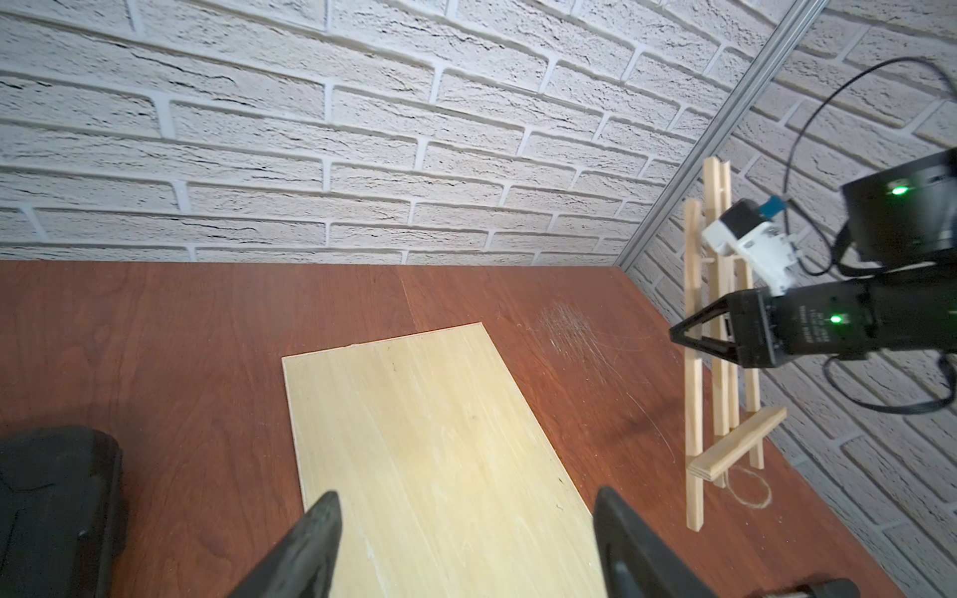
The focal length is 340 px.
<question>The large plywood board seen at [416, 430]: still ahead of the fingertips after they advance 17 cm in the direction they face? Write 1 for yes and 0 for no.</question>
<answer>1</answer>
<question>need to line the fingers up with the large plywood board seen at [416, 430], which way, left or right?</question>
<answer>left</answer>
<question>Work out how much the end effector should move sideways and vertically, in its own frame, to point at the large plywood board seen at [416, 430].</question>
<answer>left 6.7 cm, down 22.6 cm</answer>
